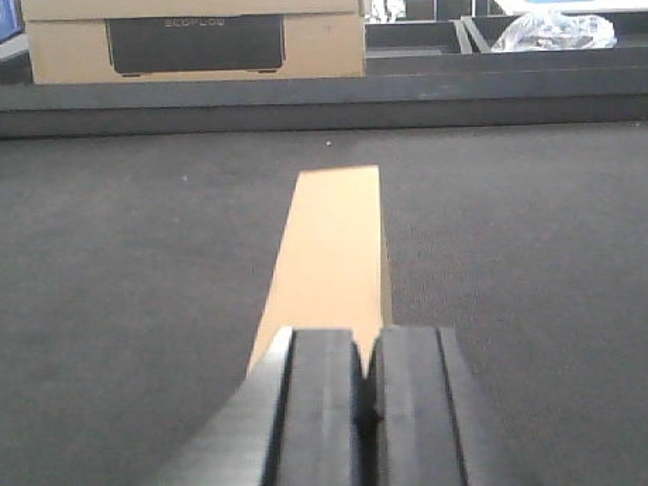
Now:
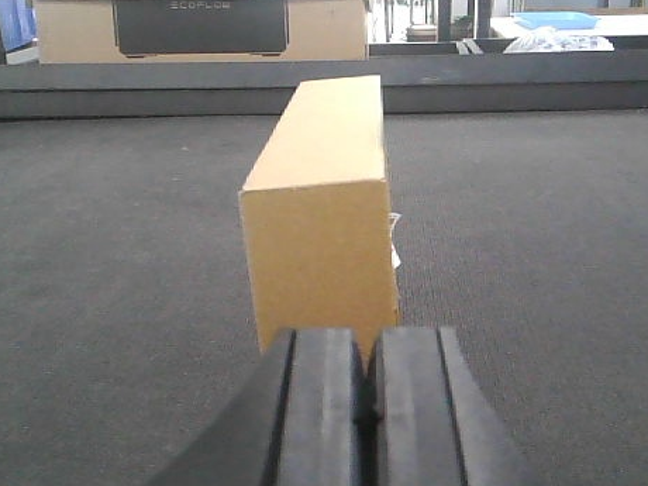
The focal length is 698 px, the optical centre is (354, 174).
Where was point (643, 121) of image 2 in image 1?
[641, 138]
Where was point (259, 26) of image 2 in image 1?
[255, 42]
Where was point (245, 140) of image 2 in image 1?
[245, 166]
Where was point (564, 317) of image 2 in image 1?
[561, 401]
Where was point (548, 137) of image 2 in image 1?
[547, 159]
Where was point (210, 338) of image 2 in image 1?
hidden
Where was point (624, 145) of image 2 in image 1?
[622, 170]
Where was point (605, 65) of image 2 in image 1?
[604, 77]
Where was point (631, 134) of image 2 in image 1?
[630, 155]
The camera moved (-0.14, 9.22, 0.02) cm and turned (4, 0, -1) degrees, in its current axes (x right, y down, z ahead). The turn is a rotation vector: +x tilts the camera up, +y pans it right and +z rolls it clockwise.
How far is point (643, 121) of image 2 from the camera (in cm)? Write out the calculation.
Match in image 1: (641, 138)
Lens distortion: small
Without the rotation = (641, 138) rotated by (-4, 0, 1) degrees = (641, 192)
Disparity in y = 192 - 121 = 71 px
Pixels from centre = 192 - 174 = 18 px
Depth = (focal length × move down - pixels from centre × move ahead) / disparity = (698 × 9.22 - 18 × 0.02) / 71 = (6435.56 - 0.36) / 71 = 6435.2 / 71 = 90.6 cm
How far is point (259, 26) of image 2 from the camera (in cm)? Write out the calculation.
Match in image 1: (255, 42)
Lens distortion: small
Without the rotation = (255, 42) rotated by (-4, 0, 1) degrees = (258, 90)
Disparity in y = 90 - 26 = 64 px
Pixels from centre = 90 - 174 = -84 px
Depth = (focal length × move down - pixels from centre × move ahead) / disparity = (698 × 9.22 - (-84) × 0.02) / 64 = (6435.56 - (-1.68)) / 64 = 6437.24 / 64 = 100.6 cm
